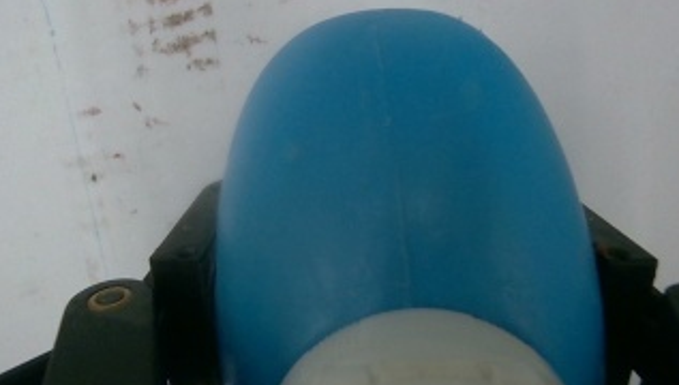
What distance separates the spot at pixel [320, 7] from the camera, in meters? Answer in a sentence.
Along the camera's viewing axis, the spot at pixel [320, 7] is 0.200 m out.
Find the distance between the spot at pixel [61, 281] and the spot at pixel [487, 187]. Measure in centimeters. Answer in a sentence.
As the crow flies, the spot at pixel [61, 281] to the spot at pixel [487, 187] is 22.4 cm.
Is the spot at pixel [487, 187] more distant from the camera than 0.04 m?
Yes
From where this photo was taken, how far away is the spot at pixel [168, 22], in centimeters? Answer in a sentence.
Measured from the camera, the spot at pixel [168, 22] is 20.3 cm away.
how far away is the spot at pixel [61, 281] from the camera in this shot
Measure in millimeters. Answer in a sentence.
The camera sees the spot at pixel [61, 281] at a depth of 228 mm.
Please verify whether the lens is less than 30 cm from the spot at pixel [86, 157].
Yes
